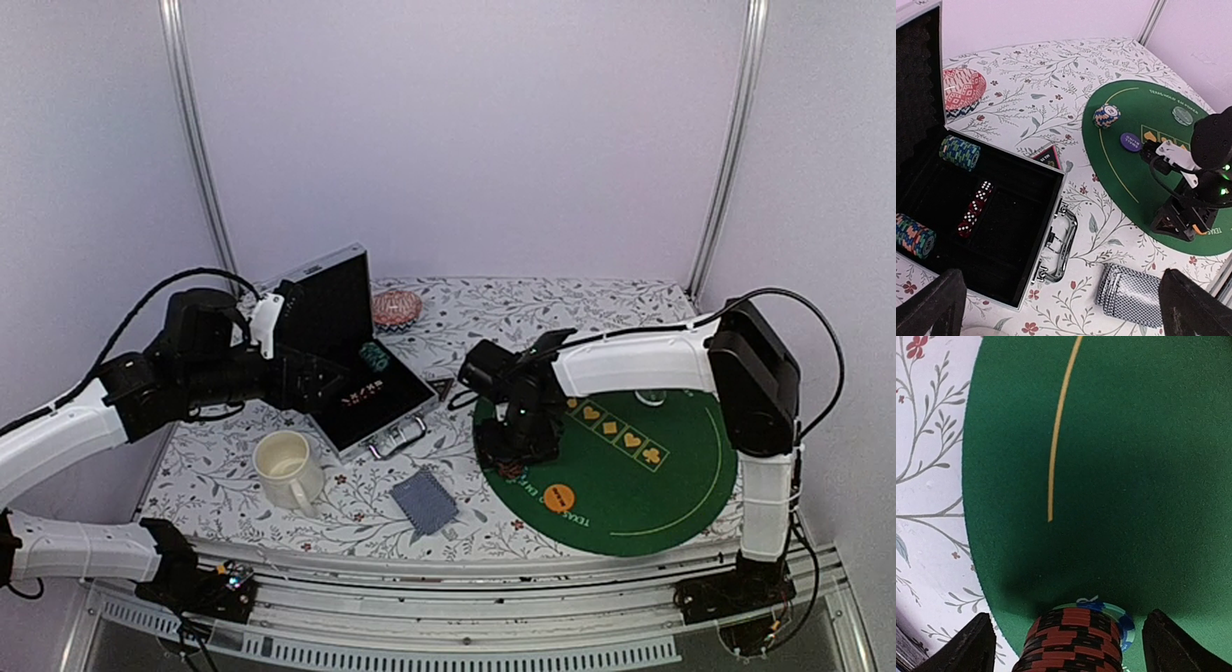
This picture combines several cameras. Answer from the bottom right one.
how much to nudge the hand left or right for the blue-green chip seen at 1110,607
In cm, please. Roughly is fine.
Right 2 cm
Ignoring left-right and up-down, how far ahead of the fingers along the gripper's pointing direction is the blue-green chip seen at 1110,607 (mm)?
Roughly 5 mm
